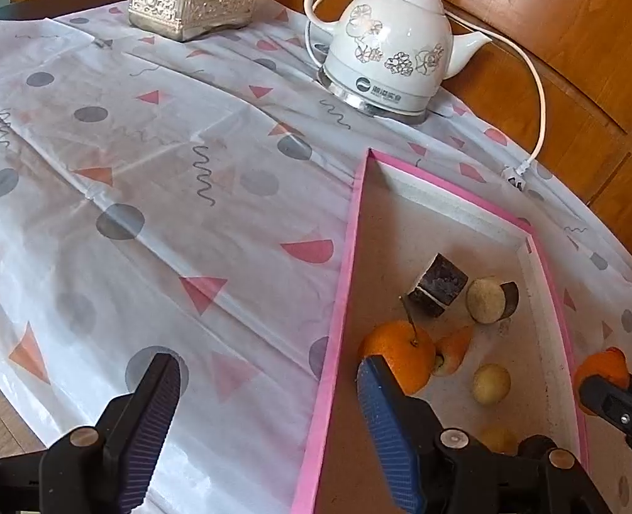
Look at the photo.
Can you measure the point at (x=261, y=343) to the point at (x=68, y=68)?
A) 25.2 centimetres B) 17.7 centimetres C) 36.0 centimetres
C) 36.0 centimetres
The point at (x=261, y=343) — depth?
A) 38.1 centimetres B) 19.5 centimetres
B) 19.5 centimetres
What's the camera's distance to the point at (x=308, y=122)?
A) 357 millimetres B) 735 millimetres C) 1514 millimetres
A) 357 millimetres
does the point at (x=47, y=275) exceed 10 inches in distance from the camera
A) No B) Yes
A) No
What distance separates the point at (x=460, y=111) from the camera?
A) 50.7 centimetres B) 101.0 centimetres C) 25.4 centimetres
A) 50.7 centimetres
